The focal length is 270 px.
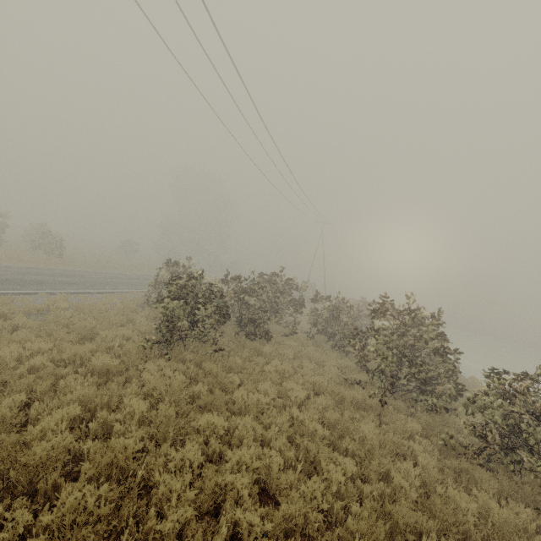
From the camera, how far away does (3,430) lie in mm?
4582

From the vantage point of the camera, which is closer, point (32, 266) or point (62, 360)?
point (62, 360)

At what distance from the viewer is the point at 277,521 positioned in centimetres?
391

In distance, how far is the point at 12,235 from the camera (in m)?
34.6

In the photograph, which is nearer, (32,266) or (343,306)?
(343,306)

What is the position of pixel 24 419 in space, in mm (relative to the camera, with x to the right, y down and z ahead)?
(-4429, 2691, 4879)

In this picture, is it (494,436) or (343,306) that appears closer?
(494,436)

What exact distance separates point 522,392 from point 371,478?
12.8ft

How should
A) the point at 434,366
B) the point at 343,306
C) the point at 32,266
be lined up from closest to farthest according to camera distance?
the point at 434,366
the point at 343,306
the point at 32,266

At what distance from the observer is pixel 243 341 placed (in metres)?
11.5

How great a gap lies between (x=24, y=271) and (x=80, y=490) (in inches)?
665

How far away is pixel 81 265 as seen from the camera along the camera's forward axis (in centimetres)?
2409

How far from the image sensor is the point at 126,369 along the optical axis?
314 inches

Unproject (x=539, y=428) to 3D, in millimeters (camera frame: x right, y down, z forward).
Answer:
(5711, 3344, 5738)

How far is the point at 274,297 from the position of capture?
14.4 meters

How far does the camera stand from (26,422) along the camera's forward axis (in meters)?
5.13

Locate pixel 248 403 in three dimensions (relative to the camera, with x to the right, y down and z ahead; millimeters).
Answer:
(-549, 3390, 6887)

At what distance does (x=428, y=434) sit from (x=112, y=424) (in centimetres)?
812

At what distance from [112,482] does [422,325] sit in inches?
362

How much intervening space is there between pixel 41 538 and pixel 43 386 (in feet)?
10.7

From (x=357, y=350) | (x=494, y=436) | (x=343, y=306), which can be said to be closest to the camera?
(x=494, y=436)

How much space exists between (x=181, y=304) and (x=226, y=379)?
278cm
